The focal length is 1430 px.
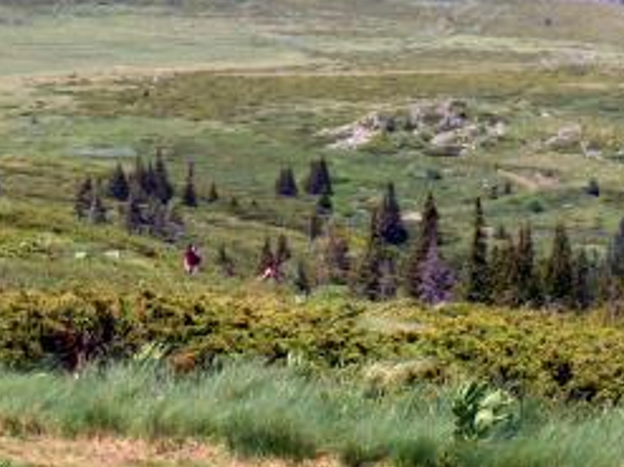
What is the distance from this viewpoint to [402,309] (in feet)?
86.7

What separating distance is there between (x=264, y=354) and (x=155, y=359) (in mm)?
1822

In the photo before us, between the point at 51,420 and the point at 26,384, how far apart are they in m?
0.69

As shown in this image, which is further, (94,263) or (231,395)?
(94,263)

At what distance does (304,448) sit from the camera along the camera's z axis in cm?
1261

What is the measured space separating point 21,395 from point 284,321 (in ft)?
18.5

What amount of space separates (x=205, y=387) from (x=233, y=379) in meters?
0.45

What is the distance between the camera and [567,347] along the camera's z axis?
654 inches

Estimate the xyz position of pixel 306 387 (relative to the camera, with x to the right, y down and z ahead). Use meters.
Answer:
(-0.05, 1.48, 13.75)

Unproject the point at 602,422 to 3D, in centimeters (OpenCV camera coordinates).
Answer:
(261, 172, 1321)

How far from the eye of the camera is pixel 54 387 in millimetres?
13344

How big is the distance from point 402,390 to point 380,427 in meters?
1.80

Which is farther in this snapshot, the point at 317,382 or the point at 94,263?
the point at 94,263

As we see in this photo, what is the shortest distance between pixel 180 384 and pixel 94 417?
109 cm

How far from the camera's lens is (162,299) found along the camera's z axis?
1787 centimetres

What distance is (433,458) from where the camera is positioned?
12.3 metres

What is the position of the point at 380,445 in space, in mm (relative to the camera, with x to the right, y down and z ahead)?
(592, 1850, 12496)

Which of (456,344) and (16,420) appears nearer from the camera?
(16,420)

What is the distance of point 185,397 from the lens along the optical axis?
13260mm

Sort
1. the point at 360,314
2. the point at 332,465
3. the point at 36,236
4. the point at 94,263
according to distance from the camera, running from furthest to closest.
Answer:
1. the point at 36,236
2. the point at 94,263
3. the point at 360,314
4. the point at 332,465

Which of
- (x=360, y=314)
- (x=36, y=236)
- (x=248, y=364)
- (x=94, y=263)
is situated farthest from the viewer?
(x=36, y=236)

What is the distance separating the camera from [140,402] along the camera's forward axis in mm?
13130

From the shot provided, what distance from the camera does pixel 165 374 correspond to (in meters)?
14.3
